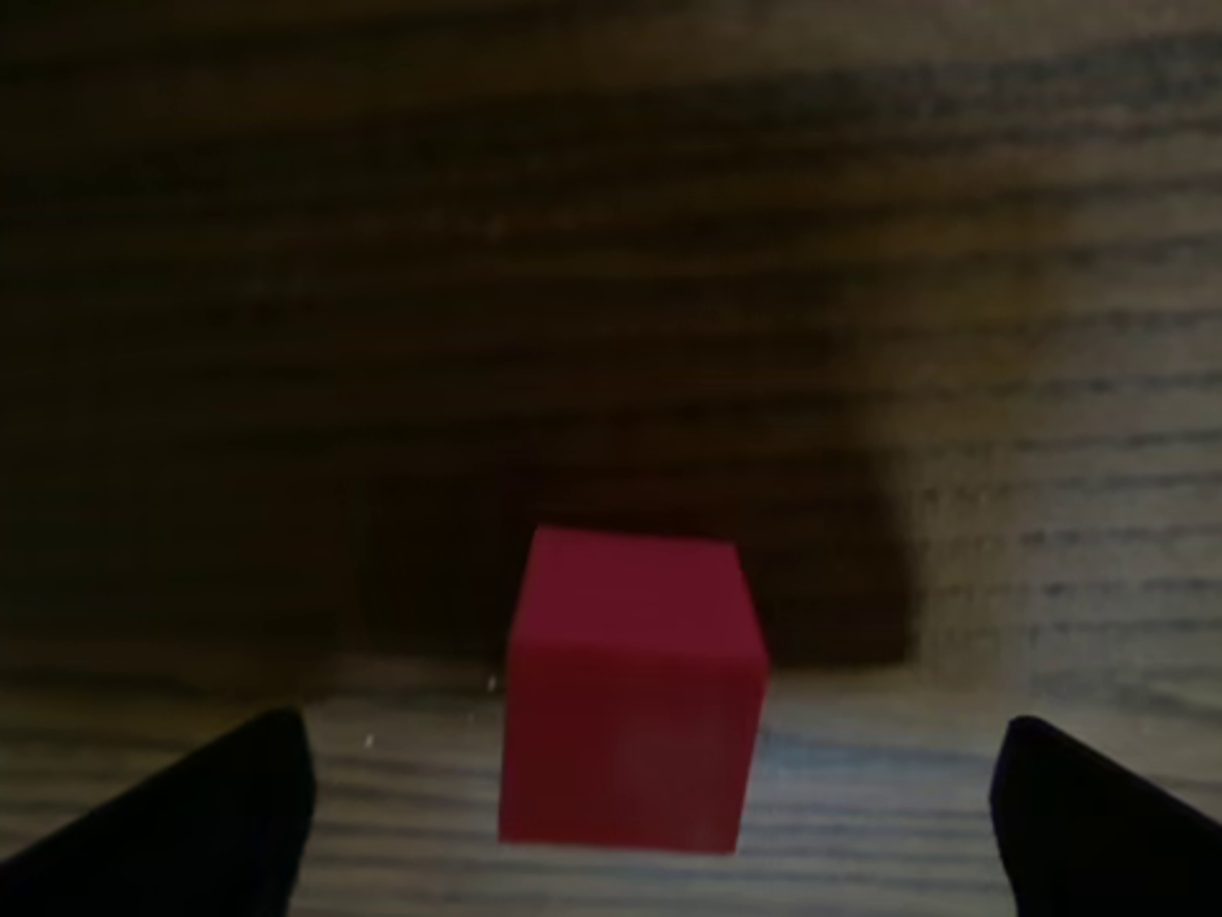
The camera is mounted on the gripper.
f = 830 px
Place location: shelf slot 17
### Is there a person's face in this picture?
No, there isn't.

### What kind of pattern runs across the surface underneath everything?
It has dark, streaky wood-grain lines running roughly side to side.

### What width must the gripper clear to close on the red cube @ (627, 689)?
2.5 centimeters

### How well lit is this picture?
Dim, with heavy shadow

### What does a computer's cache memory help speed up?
Access to frequently used data

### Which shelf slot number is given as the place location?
The place location is shelf slot 17.

